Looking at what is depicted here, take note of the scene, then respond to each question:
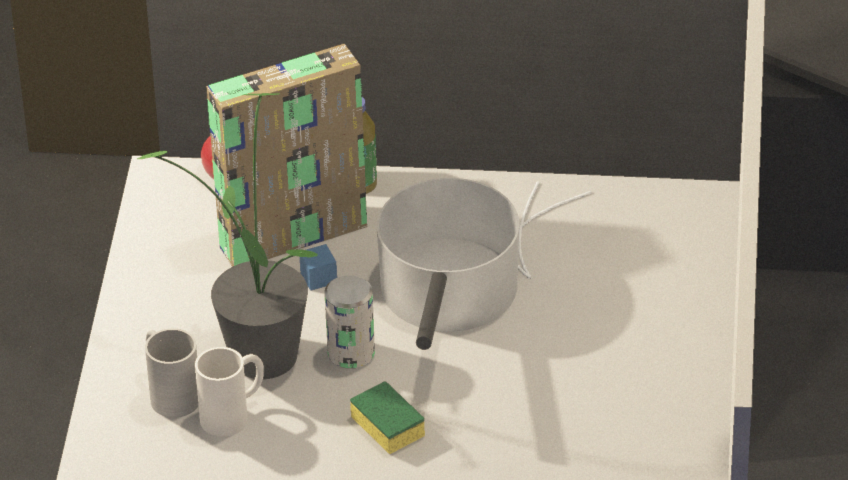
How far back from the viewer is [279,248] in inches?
202.31

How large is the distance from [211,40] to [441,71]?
355 millimetres

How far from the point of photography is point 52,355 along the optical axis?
6226mm

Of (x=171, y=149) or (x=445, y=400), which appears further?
(x=171, y=149)

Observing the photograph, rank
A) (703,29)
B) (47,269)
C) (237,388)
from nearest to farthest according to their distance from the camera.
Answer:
1. (237,388)
2. (703,29)
3. (47,269)

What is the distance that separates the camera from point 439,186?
16.724ft

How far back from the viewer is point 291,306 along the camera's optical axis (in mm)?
4890

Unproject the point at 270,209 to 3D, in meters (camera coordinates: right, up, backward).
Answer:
(-0.217, 0.043, -5.084)

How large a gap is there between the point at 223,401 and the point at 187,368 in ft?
0.231

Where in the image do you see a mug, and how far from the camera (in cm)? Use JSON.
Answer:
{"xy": [172, 372], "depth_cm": 484.9}

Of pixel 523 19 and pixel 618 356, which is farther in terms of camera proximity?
pixel 523 19

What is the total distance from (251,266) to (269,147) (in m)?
0.209

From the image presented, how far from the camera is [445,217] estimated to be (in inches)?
202.19

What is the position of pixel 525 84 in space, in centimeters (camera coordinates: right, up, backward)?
(15.5, 23.8, -549.1)

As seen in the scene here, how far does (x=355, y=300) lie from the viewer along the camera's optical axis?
4.894 meters

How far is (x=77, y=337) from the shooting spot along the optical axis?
20.533 feet

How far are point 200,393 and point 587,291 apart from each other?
0.598m

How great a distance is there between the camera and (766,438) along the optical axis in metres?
6.036
